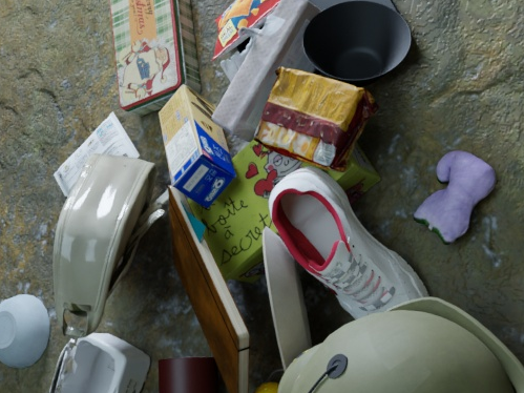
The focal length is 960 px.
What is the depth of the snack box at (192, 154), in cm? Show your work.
Edge pixels: (178, 89), (211, 204)
True size ≈ 14.9 cm
Size in the image = sqrt((211 - 178)^2 + (204 - 89)^2) = 120 px
Distance = focal length * true size / size in the image = 960 * 14.9 / 120 = 119.2 cm
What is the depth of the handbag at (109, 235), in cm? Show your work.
Edge pixels: (154, 163), (58, 325)
True size ≈ 23.6 cm
Size in the image = sqrt((154 - 58)^2 + (325 - 163)^2) = 188 px
Distance = focal length * true size / size in the image = 960 * 23.6 / 188 = 120.5 cm
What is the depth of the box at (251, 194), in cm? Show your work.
Edge pixels: (215, 262), (361, 150)
True size ≈ 22.2 cm
Size in the image = sqrt((361 - 215)^2 + (262 - 150)^2) = 184 px
Distance = focal length * true size / size in the image = 960 * 22.2 / 184 = 115.8 cm
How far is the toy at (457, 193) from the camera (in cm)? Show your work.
Edge pixels: (476, 156), (430, 229)
True size ≈ 9.7 cm
Size in the image = sqrt((476 - 430)^2 + (229 - 156)^2) = 86 px
Distance = focal length * true size / size in the image = 960 * 9.7 / 86 = 108.3 cm
